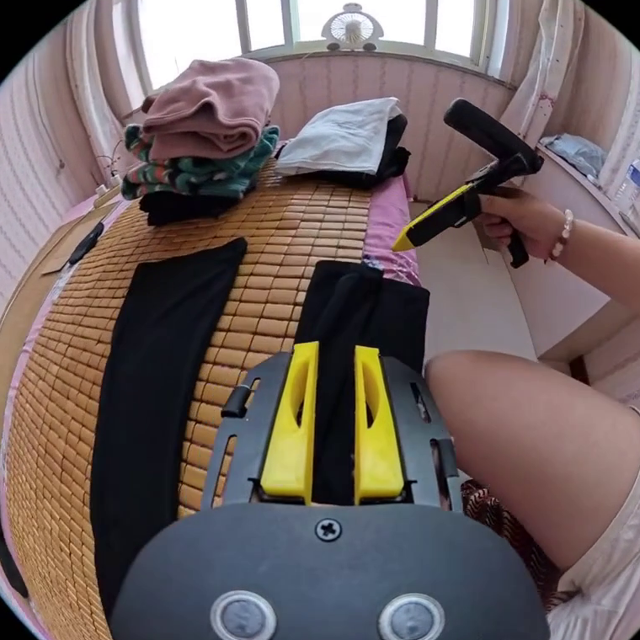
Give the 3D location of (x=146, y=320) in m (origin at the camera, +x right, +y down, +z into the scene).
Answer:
(-0.301, -0.006, 0.354)

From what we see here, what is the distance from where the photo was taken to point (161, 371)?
0.298 meters

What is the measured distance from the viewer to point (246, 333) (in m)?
0.339

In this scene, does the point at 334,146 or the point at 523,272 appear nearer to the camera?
the point at 334,146

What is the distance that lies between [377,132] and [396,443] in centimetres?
71.1

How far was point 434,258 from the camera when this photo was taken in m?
1.300

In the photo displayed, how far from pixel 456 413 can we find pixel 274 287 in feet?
1.037

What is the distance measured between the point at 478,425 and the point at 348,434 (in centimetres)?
14.8

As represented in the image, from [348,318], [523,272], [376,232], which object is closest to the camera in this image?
[348,318]

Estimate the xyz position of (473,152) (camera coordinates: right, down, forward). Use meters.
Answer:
(1.046, -1.219, 1.236)

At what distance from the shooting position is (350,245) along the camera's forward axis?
1.381 feet

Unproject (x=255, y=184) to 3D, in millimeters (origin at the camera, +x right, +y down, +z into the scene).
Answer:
(-173, -360, 568)

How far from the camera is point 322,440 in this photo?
22.8cm

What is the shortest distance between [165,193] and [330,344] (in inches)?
21.37

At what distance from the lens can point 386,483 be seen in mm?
57

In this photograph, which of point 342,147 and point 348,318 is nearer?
point 348,318

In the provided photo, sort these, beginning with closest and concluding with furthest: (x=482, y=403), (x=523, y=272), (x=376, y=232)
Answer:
(x=482, y=403), (x=376, y=232), (x=523, y=272)

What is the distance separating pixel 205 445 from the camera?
248 mm

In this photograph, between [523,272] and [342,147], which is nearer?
[342,147]

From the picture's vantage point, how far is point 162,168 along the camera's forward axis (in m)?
0.409

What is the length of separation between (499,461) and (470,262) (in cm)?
141.9

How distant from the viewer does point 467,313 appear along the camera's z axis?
3.534 ft

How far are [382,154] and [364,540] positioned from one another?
26.69 inches
